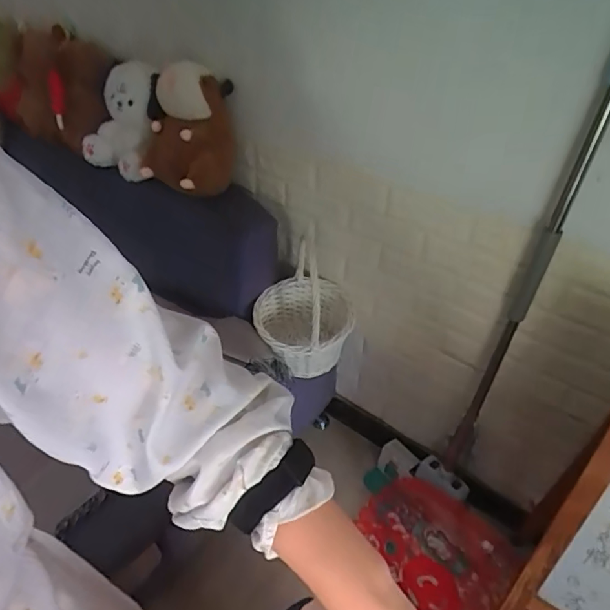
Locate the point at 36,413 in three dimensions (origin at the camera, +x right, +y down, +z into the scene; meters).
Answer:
(-0.145, 0.058, 0.257)

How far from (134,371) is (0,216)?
12.3 centimetres

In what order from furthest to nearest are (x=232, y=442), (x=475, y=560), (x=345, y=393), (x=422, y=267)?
1. (x=345, y=393)
2. (x=475, y=560)
3. (x=422, y=267)
4. (x=232, y=442)

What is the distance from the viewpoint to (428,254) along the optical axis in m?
1.03

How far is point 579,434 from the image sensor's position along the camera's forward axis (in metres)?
1.01

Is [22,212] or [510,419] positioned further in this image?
[510,419]

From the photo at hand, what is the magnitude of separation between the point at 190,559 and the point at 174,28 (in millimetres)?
1205

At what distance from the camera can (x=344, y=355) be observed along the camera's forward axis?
1.37 meters

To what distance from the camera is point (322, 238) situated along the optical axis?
1.19 m

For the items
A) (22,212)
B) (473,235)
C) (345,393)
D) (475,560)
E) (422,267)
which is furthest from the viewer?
(345,393)

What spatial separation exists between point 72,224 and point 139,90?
1.05m

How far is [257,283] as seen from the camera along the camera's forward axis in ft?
3.88

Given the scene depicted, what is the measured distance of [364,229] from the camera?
109.4cm

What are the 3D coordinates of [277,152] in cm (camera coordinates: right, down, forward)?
(-6.2, -34.4, 107.3)

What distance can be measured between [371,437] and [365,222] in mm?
714

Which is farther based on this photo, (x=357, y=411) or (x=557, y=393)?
(x=357, y=411)

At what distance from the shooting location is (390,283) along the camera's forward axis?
1147 mm

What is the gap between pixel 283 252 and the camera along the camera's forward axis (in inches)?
50.34

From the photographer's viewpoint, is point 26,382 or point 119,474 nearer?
point 26,382

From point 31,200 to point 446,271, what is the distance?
0.91 meters

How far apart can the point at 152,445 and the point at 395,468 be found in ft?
3.85

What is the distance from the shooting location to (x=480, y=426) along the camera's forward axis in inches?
47.53

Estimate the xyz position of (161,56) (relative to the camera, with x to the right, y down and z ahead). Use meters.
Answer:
(-0.340, -0.589, 1.129)
